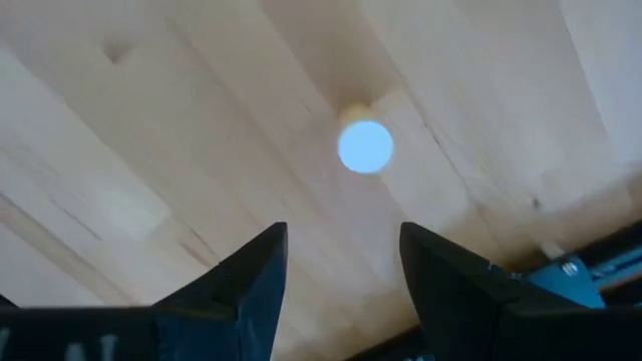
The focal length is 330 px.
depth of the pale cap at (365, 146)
6.2 inches.
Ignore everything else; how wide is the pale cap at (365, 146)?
Looks like 1.1 inches.
